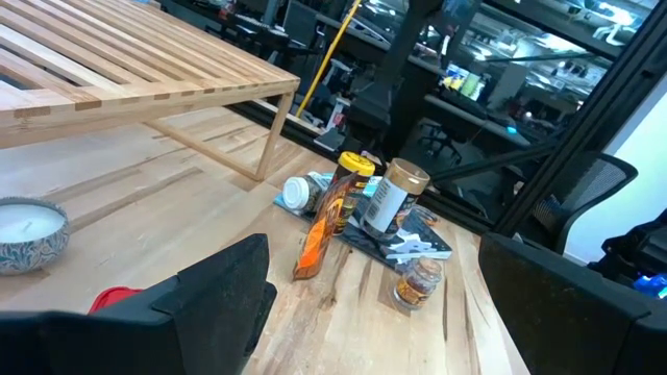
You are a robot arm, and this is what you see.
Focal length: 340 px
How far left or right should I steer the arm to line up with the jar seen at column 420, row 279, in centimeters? Right: 8.8 centimeters
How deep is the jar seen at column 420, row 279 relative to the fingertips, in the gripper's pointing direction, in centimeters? About 24.1 centimeters
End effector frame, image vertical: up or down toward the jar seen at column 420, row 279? Down
